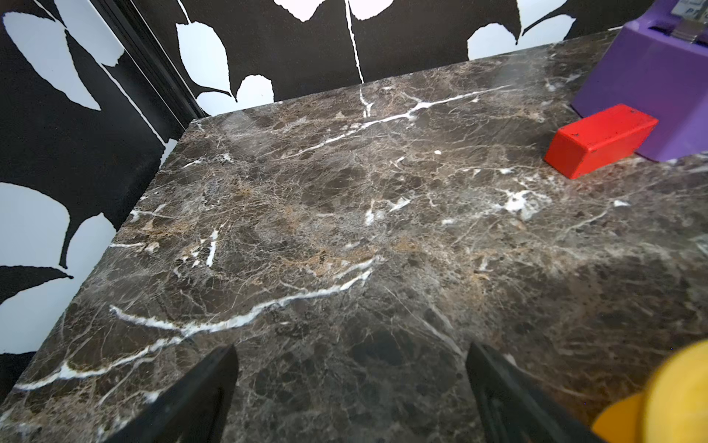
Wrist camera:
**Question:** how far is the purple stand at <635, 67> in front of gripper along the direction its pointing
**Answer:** 6.1 in along the approach axis.

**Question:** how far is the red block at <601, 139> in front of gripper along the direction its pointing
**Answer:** 4.7 in along the approach axis.

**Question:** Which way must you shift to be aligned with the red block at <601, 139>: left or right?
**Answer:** Right for the red block at <601, 139>.

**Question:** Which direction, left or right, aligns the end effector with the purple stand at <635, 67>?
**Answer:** Looks like right.

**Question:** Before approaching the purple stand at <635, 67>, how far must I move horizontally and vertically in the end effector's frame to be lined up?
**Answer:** Go 8.6 in to the right and 3.8 in up.

